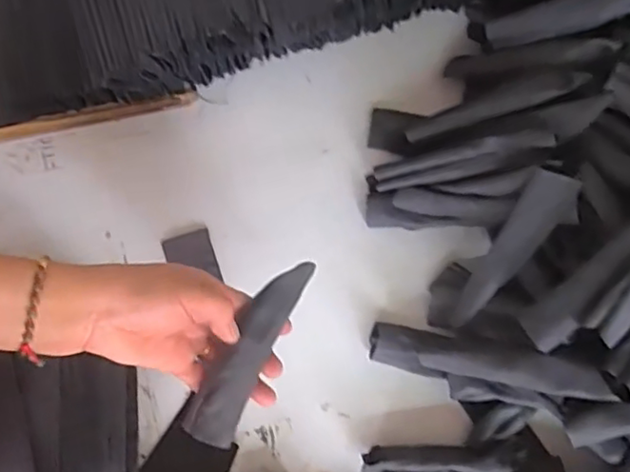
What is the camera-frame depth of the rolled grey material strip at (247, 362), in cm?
45.4
